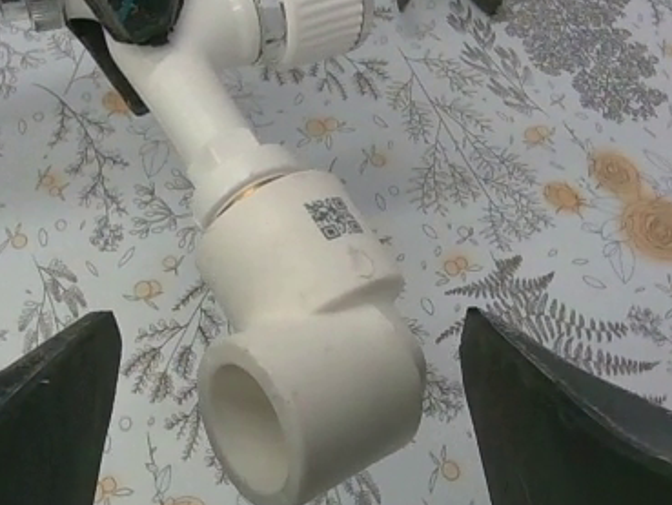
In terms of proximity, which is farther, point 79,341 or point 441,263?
point 441,263

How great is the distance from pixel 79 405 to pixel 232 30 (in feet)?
0.331

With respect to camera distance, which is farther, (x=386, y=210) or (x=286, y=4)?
(x=386, y=210)

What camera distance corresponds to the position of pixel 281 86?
0.436 m

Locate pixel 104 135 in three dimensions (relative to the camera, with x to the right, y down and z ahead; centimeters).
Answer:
(-13.4, -6.8, 40.6)

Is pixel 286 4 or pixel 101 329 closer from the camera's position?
pixel 101 329

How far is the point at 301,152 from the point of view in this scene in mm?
412

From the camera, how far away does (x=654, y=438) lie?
0.280 feet

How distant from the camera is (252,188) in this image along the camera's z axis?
5.85 inches

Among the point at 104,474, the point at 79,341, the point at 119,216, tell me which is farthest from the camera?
the point at 119,216

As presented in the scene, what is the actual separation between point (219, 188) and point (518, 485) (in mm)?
82

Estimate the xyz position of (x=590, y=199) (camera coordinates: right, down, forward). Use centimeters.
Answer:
(14.5, -3.0, 41.3)

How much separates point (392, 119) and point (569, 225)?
11.9 cm

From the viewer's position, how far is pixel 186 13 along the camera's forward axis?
0.173m

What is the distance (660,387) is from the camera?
0.358 metres

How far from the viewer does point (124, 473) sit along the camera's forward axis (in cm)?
31.4

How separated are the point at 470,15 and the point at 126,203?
263 mm

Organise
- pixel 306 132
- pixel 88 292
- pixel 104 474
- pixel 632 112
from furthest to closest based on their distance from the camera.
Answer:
1. pixel 632 112
2. pixel 306 132
3. pixel 88 292
4. pixel 104 474

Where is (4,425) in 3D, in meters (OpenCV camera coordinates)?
(-0.042, 0.022, 0.089)

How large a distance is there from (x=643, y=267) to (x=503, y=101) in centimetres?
13.0

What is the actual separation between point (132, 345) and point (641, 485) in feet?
0.980

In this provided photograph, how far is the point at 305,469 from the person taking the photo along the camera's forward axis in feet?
0.406

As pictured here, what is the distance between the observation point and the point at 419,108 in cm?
43.7
